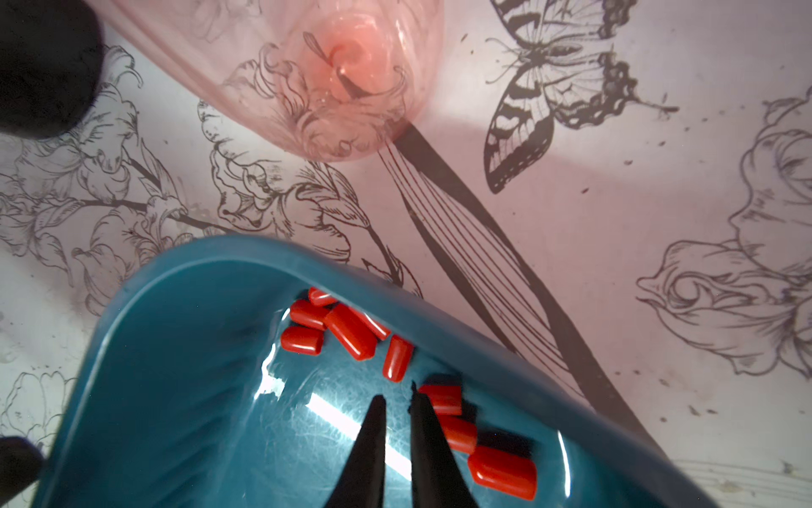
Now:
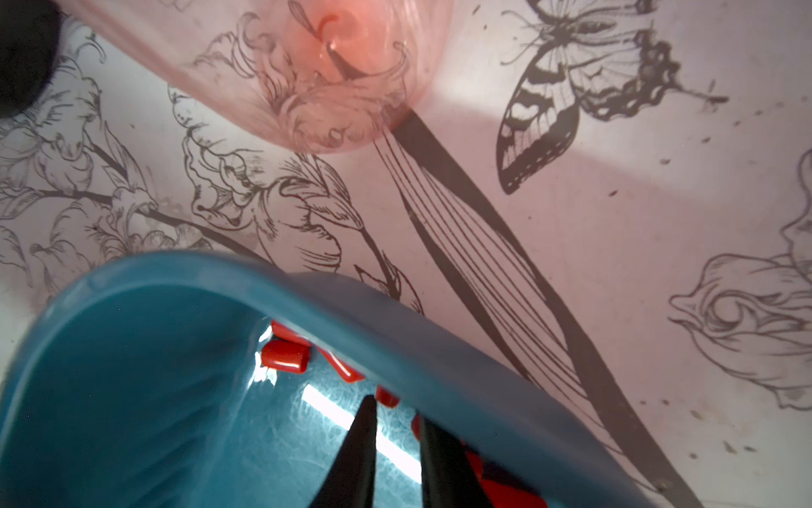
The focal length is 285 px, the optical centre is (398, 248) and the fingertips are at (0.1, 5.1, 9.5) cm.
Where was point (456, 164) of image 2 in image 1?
[450, 168]
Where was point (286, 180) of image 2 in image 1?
[301, 186]
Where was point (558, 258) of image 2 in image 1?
[539, 248]
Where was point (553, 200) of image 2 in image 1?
[534, 198]
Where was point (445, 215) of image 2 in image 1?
[441, 213]
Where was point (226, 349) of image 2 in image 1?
[250, 335]
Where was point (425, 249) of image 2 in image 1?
[424, 243]
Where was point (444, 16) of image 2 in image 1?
[436, 43]
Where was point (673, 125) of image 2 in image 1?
[633, 132]
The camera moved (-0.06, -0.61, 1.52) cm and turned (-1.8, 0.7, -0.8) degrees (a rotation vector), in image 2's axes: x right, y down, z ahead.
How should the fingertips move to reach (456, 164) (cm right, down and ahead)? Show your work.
Same point in image 1: (450, 168)
Lens distortion: small
Corrected for the turn = (450, 168) rotated by (1.8, -0.7, 0.8) degrees = (448, 159)
Parallax in x = 448 - 456 = -8 px, too small to triangulate
Estimated depth ≈ 10.4 cm
Right of the camera ≈ 2.1 cm
Down from the camera ≈ -2.9 cm
Offset = (right, down, depth) - fingertips = (2.1, -2.9, 10.4) - (0.1, 5.1, 9.5) = (2.0, -8.0, 0.9) cm
Between the fingers? no
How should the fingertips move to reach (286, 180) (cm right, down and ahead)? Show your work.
Same point in image 1: (301, 186)
Lens distortion: small
Corrected for the turn = (301, 186) rotated by (1.8, -0.7, 0.8) degrees = (297, 175)
Parallax in x = 297 - 286 = 11 px
Pixels from centre = 297 - 398 = -101 px
Depth = (focal length · move right - pixels from centre · move ahead) / parallax = (285 · (-0.06) - (-101) · 1.52) / 11 = (-17.1 - (-153.52)) / 11 = 136.42 / 11 = 12.4 cm
Right of the camera ≈ -4.9 cm
Down from the camera ≈ -2.8 cm
Offset = (right, down, depth) - fingertips = (-4.9, -2.8, 12.4) - (0.1, 5.1, 9.5) = (-5.0, -7.9, 2.9) cm
Between the fingers? no
